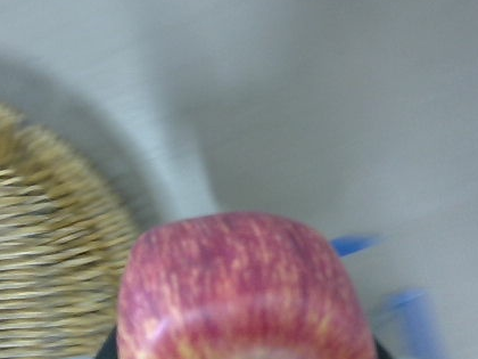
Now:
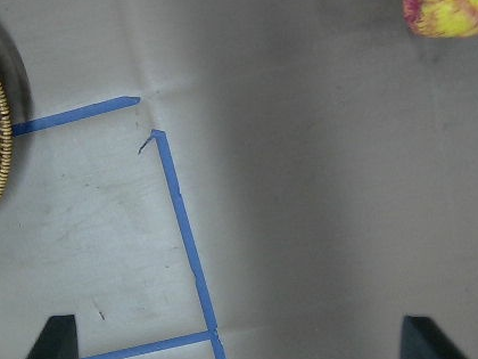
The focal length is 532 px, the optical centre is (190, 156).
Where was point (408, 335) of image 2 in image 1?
on the gripper
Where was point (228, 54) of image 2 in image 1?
out of view
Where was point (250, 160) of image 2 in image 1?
out of view
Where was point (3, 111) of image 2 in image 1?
hidden
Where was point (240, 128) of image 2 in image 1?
out of view
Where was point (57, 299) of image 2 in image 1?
out of view
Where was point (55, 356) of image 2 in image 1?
on the gripper
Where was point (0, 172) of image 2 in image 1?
out of view
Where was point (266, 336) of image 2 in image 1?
out of view
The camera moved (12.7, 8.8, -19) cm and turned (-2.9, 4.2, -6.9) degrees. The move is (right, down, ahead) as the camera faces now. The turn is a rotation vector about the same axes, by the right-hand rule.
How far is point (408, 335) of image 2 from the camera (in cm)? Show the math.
In image 1: it moves with the camera, so can't triangulate
Depth by eye ~ 13.0 cm
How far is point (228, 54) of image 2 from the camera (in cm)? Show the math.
In image 1: out of view, so can't triangulate
Depth by eye ~ 45.1 cm
